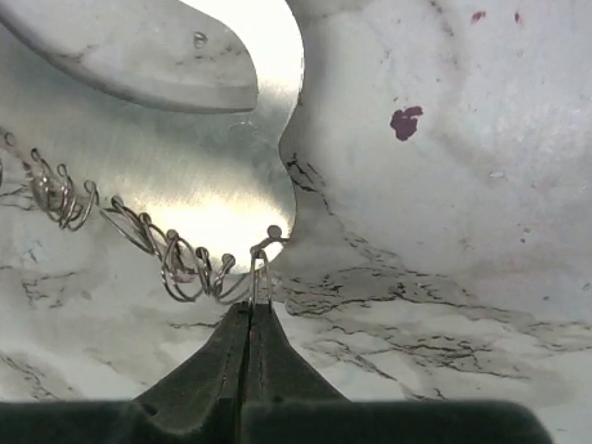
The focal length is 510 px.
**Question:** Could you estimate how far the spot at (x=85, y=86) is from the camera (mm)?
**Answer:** 152 mm.

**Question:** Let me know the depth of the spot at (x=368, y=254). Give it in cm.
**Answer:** 15.9 cm.

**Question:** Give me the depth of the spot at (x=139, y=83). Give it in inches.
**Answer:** 5.9 in.

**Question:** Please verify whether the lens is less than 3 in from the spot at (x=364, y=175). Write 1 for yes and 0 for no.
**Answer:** 0

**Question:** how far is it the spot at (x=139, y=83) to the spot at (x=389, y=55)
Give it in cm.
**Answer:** 7.2 cm.

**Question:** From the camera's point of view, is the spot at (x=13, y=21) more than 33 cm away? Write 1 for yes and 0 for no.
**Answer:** 0

